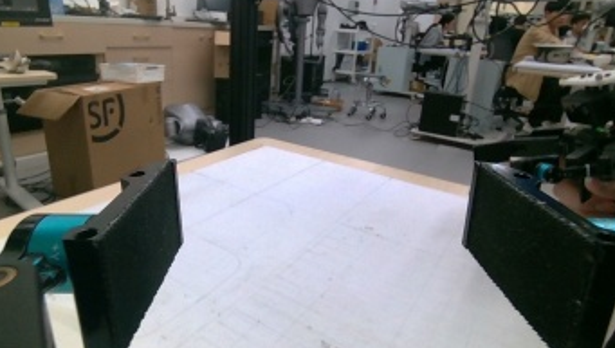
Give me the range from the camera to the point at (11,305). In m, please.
0.052
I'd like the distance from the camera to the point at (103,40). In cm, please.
255.1
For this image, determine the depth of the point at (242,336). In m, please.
0.301
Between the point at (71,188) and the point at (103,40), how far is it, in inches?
49.3
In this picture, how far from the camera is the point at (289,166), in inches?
25.9
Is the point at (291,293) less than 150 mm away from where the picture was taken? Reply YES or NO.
NO.
